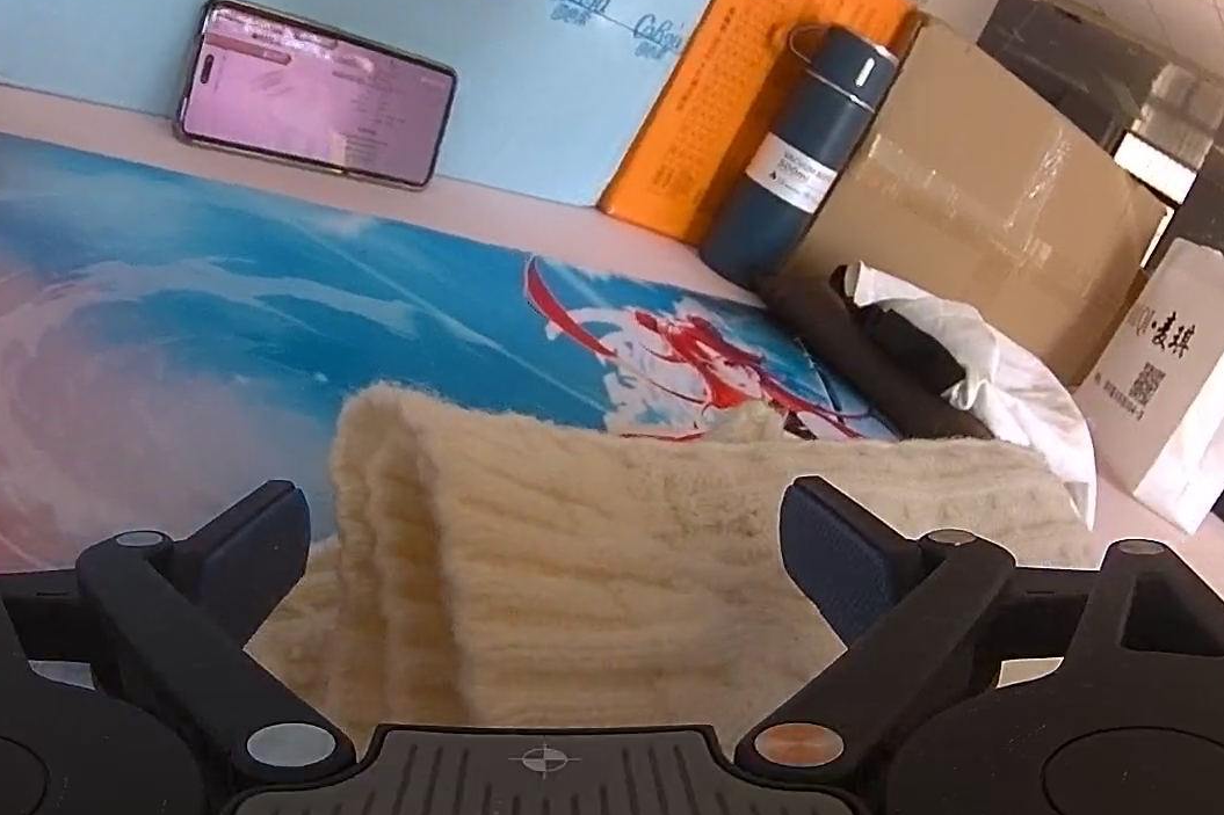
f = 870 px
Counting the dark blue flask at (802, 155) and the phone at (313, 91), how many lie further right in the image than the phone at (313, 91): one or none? one
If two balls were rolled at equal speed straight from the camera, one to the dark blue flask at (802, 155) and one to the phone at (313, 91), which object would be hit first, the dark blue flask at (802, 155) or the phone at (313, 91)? the phone
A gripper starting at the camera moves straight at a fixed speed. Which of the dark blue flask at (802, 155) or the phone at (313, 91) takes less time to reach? the phone
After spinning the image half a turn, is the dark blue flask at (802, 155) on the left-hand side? yes
